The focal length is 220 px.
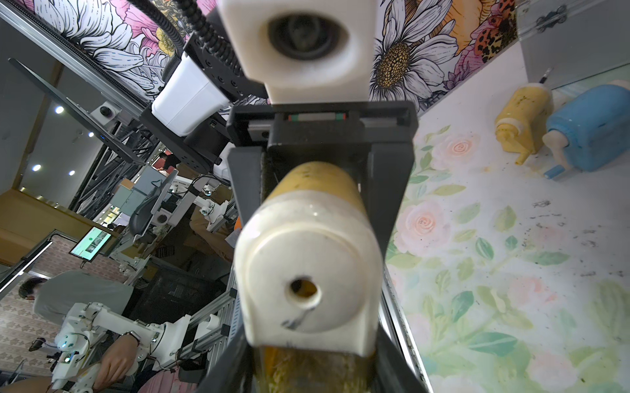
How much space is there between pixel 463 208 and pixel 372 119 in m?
0.371

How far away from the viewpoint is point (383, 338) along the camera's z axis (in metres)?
0.081

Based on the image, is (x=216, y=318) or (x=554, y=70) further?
(x=216, y=318)

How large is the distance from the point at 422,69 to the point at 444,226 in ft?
1.403

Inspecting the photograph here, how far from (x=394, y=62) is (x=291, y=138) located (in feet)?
2.009

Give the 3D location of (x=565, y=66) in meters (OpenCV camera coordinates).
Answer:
(0.431, -0.219, 0.371)

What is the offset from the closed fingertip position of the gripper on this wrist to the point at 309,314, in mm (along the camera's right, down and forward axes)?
(-1, -20, -29)

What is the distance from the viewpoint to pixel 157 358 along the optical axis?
75.0 cm

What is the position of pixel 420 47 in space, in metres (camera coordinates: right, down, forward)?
(0.284, -0.375, 0.562)

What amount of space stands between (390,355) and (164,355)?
94.8 cm

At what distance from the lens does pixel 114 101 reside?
22.37 inches

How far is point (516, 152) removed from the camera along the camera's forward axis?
371mm

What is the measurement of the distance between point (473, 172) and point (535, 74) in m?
0.187

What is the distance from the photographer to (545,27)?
13.51 inches

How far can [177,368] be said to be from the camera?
773 mm

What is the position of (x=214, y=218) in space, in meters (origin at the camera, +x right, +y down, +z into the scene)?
(-0.542, 0.070, 1.262)

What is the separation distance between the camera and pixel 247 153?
0.113 m

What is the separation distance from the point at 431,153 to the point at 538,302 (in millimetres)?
326

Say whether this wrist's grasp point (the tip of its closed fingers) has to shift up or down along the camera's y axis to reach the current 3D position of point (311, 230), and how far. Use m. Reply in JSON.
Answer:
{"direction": "up", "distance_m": 0.044}

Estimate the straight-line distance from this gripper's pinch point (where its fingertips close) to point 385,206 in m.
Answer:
0.062

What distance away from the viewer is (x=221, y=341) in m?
0.665

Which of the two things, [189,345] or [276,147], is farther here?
[189,345]

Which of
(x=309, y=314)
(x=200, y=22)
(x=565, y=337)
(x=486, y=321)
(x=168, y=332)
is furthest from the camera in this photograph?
(x=168, y=332)

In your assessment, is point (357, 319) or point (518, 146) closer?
point (357, 319)

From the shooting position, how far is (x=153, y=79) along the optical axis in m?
0.576

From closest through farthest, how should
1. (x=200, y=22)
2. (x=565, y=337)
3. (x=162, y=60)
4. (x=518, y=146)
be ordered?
(x=200, y=22) → (x=565, y=337) → (x=518, y=146) → (x=162, y=60)

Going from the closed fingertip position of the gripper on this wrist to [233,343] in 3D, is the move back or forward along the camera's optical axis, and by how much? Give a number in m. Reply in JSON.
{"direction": "back", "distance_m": 0.017}
